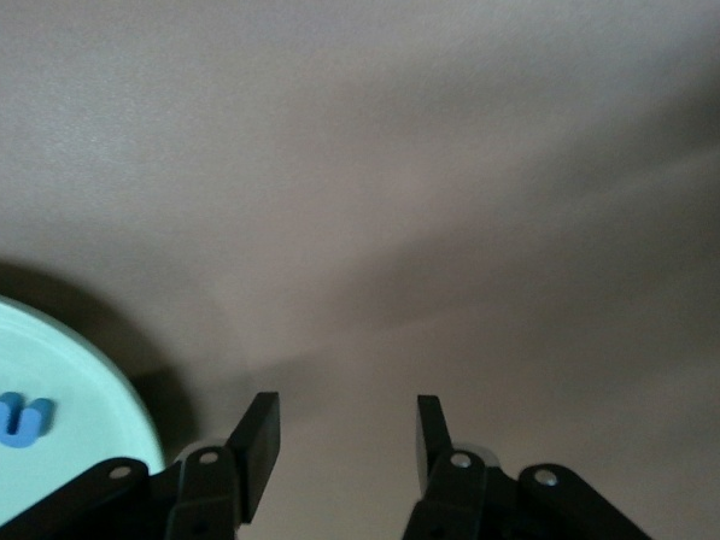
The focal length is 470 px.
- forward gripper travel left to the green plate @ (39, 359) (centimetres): 5.4
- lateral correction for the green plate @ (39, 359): left
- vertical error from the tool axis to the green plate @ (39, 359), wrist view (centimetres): up 0.9
